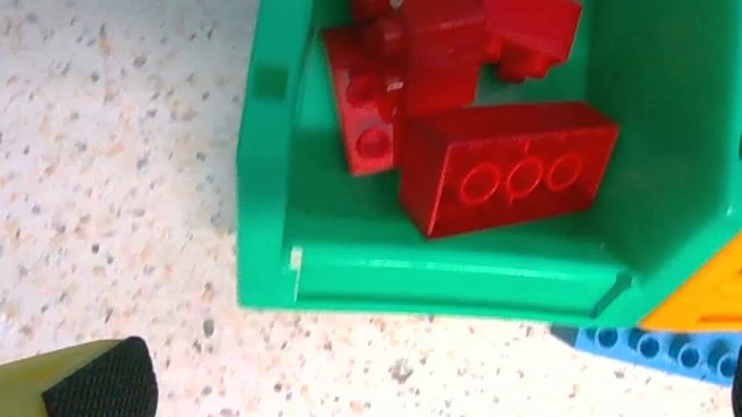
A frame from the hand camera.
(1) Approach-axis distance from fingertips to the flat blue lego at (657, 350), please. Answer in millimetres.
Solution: 84
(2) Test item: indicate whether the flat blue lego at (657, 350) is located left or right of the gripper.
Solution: right
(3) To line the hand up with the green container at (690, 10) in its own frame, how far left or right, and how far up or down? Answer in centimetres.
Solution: right: 6.6, up: 3.1
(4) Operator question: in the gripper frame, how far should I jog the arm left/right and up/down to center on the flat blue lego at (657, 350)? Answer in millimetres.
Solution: right: 71, down: 78
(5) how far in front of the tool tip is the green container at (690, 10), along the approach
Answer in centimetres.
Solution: 9.9
